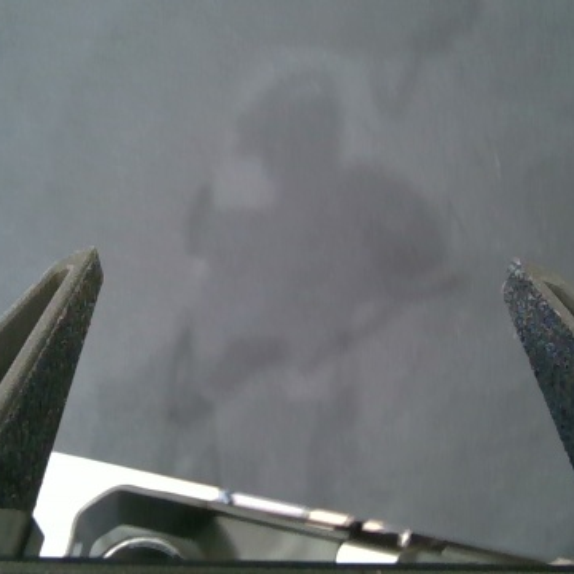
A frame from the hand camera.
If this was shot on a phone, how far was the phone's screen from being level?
approx. 19 deg
